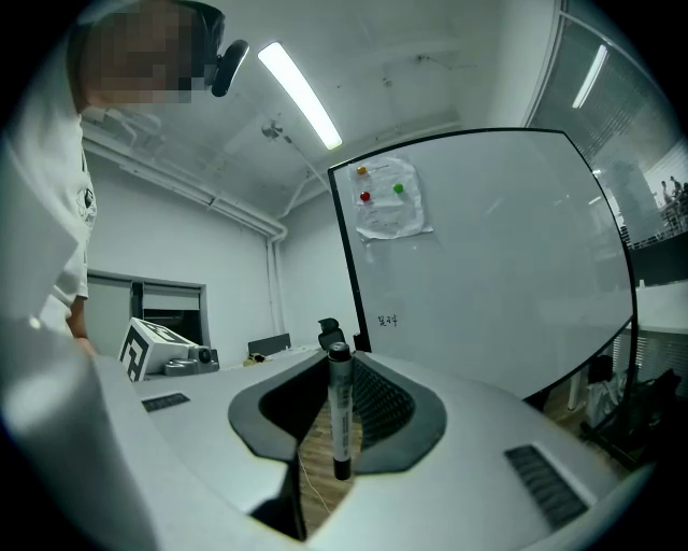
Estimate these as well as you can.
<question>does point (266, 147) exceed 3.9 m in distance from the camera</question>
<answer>No</answer>
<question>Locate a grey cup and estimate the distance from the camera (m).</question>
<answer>Can't see any grey cup</answer>
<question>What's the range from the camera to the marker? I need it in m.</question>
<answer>~0.10 m</answer>
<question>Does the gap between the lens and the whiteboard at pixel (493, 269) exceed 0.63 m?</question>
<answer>No</answer>
